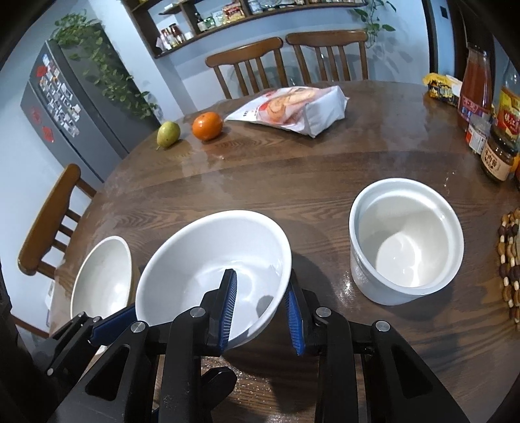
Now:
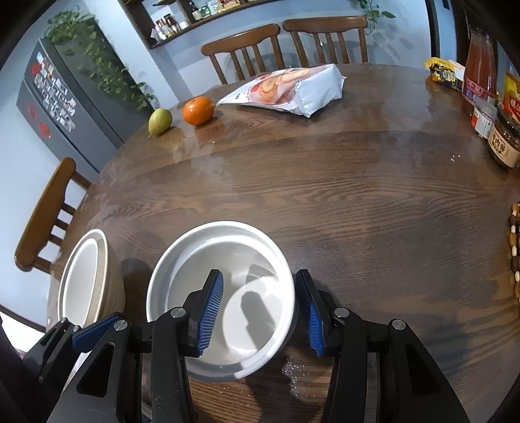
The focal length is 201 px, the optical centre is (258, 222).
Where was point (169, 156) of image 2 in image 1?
[178, 169]
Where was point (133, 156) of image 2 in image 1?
[140, 166]
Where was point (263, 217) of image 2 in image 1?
hidden
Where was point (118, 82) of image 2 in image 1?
[122, 90]
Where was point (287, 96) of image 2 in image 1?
[295, 117]
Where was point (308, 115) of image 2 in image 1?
[313, 136]
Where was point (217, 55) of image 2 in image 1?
[220, 67]
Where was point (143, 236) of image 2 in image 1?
[156, 246]
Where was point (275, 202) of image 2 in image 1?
[284, 219]
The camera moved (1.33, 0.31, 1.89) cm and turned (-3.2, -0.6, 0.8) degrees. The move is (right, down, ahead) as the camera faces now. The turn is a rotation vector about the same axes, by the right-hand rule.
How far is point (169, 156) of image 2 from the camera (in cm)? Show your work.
Same point in image 1: (178, 169)
Lens distortion: too large to triangulate
Estimated depth: about 31.5 cm
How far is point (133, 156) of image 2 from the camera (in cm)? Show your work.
Same point in image 1: (140, 166)
Lens distortion: too large to triangulate
Estimated depth: about 40.2 cm
